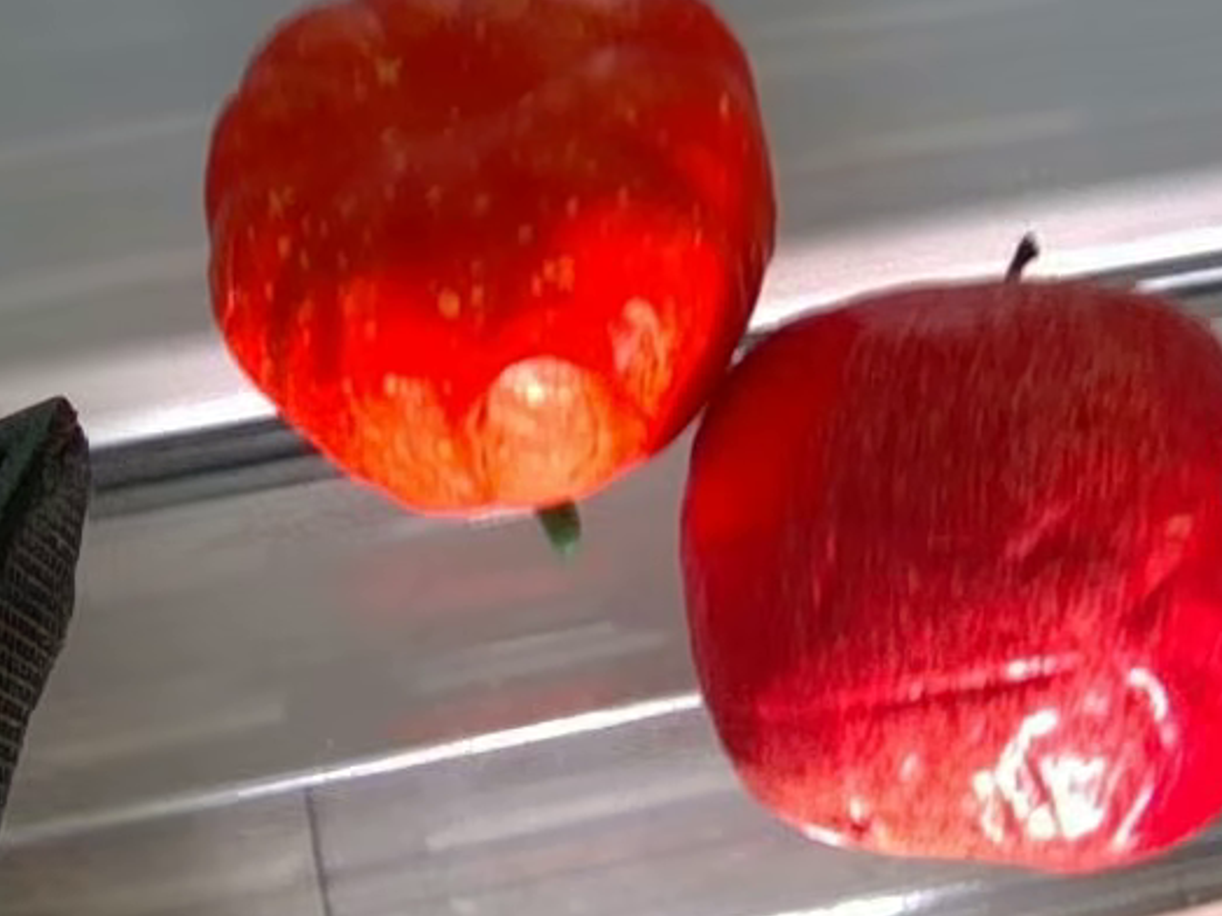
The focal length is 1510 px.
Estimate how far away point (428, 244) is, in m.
0.183
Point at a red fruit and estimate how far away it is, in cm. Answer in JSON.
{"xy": [491, 197], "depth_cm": 18.2}
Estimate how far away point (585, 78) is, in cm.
18.7
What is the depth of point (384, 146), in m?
0.190
